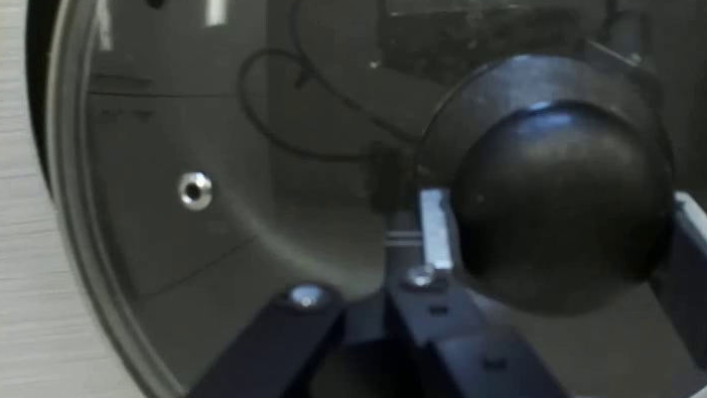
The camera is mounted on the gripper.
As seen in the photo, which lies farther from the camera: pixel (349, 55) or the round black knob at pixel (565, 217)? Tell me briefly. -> Pixel (349, 55) sits farther back.
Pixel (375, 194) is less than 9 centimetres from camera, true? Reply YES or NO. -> NO
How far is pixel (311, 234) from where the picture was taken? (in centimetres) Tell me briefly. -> That's 21.2 centimetres.
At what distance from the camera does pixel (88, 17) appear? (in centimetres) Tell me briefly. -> About 20.5 centimetres.
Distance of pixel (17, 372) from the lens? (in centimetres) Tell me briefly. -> The depth is 33.7 centimetres.
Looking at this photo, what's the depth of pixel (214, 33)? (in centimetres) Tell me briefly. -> The camera is 20.2 centimetres from pixel (214, 33).
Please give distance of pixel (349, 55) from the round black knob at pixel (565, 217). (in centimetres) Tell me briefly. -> Somewhere around 7.7 centimetres.
